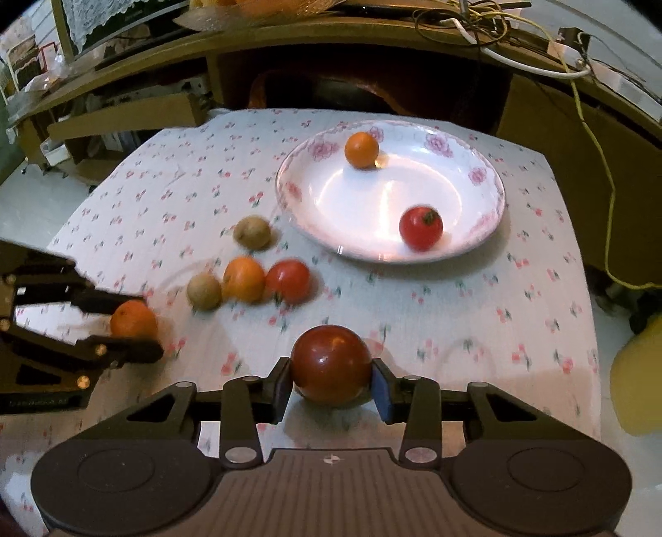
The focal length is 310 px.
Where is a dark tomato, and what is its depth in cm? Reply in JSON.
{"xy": [330, 362], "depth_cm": 12.1}
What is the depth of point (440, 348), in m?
0.18
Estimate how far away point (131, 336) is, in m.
0.16
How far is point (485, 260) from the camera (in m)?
0.21
